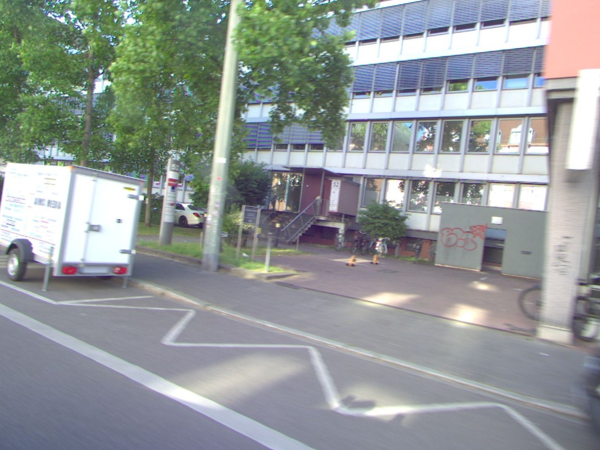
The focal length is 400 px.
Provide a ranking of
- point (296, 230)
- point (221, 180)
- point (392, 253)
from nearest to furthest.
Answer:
point (221, 180)
point (296, 230)
point (392, 253)

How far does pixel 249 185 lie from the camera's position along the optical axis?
21697 mm

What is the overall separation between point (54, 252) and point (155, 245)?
6.76 meters

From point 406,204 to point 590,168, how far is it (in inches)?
682

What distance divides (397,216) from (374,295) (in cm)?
1315

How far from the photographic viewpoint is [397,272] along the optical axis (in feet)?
47.2

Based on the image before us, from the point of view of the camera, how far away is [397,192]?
2949 centimetres

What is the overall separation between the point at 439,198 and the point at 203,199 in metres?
13.0

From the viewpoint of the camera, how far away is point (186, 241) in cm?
1707

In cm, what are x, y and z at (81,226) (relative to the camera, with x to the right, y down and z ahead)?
(-373, 2, 698)

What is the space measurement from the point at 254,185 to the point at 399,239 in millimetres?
9019

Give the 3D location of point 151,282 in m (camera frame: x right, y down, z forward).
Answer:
(-3.04, 1.13, 8.31)

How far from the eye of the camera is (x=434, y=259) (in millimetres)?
21590

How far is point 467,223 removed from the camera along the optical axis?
19.0 meters

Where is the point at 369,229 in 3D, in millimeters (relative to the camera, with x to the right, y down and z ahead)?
(3759, 250, 21673)

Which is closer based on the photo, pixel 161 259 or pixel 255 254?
pixel 161 259

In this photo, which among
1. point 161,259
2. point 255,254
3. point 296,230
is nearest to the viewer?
point 161,259

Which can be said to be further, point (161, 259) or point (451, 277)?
point (451, 277)

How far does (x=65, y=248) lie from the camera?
268 inches

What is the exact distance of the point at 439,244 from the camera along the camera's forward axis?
1953 cm

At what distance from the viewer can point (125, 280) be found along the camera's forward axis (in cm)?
788

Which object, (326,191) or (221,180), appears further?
(326,191)

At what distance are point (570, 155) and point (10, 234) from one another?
10.0 metres
